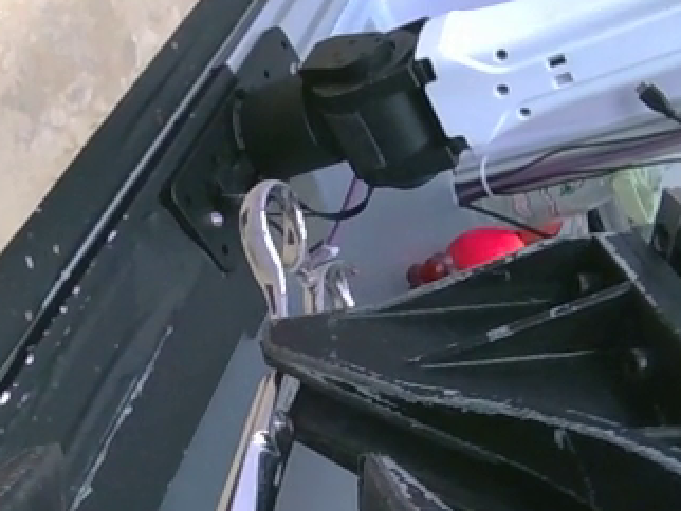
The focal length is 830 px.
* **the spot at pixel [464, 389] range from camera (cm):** 17.0
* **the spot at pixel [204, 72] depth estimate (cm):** 54.5
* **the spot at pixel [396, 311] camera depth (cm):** 19.6
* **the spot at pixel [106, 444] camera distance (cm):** 40.1
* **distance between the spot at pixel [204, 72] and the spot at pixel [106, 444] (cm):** 26.0
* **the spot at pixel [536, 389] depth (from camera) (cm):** 17.0
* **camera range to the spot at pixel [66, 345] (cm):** 39.8
